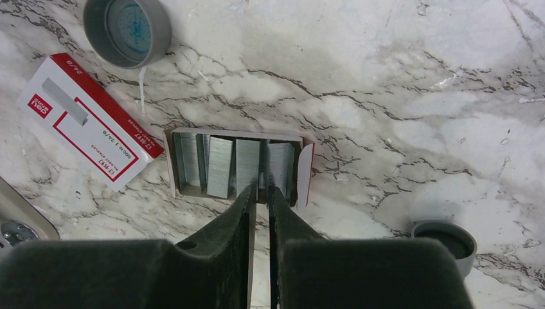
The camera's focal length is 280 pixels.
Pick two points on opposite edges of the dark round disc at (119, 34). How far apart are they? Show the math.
True span ≈ 3.5 cm
Endpoints: (85, 34), (171, 34)
Span in the image = 171 - 85 = 86 px
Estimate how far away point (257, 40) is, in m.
0.126
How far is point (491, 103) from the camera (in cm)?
12.5
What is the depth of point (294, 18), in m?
0.120
